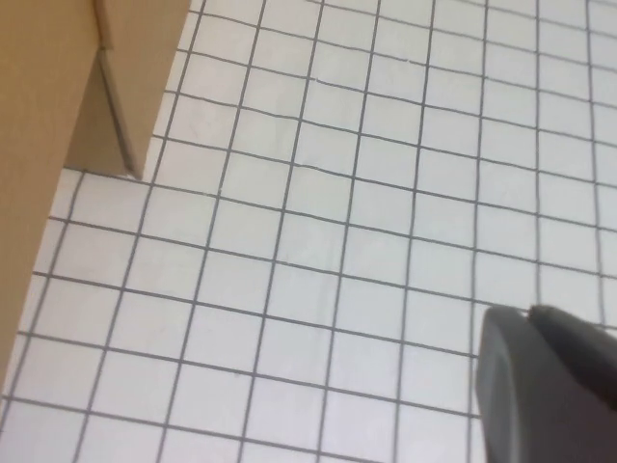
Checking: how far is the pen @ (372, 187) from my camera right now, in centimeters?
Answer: can't see any pen
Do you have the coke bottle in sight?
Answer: no
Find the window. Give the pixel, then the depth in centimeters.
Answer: not in frame
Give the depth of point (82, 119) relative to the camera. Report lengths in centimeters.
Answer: 35.0
